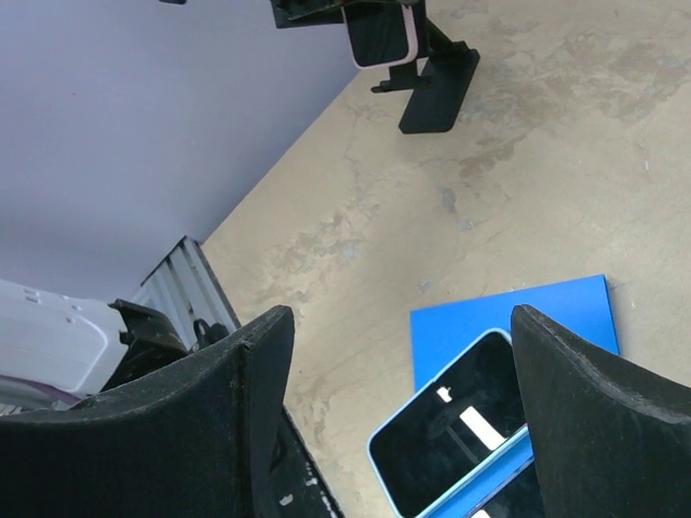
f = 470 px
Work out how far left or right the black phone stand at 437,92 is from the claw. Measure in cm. right 3.7 centimetres
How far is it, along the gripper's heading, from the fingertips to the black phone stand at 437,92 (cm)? roughly 41.0 centimetres
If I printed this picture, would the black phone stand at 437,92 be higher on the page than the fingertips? yes
